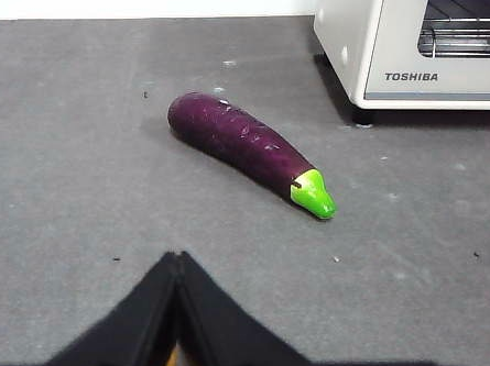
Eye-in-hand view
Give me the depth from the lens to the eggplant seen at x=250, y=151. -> Maybe 35.9 cm.
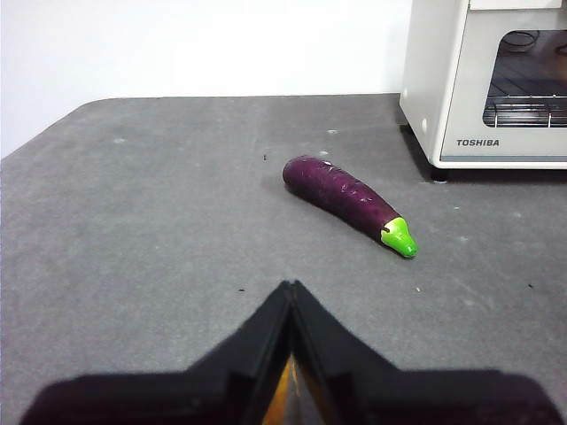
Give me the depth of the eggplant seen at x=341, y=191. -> Maybe 36.6 cm.
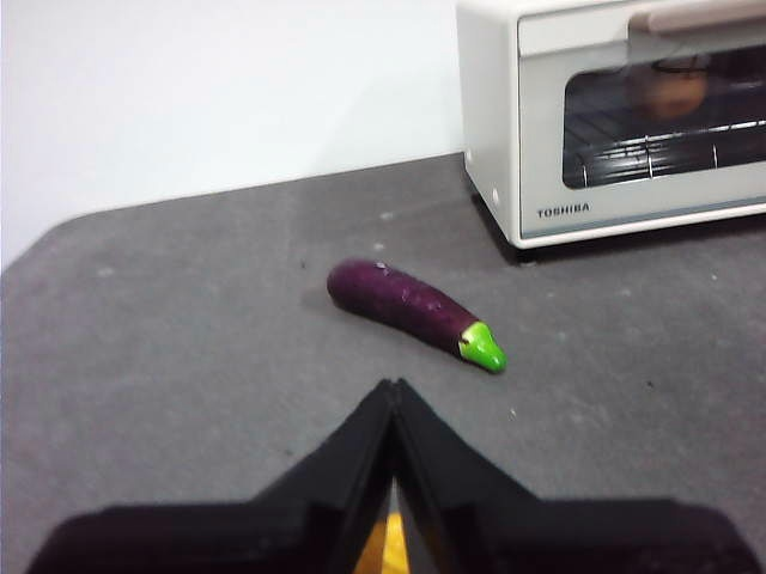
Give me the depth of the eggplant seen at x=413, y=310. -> Maybe 37.9 cm.
